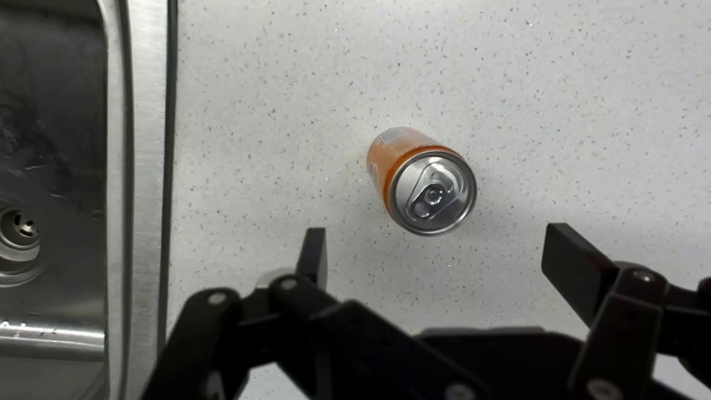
Q: How far does the camera sit from point [99, 151] in centimetres?
A: around 43.6cm
Q: Need depth of the can at [419, 180] from the camera. Give it in centimetres.
A: around 23.4cm
Q: Can you tell if point [682, 369] is closer to the camera than point [596, 148]?
A: no
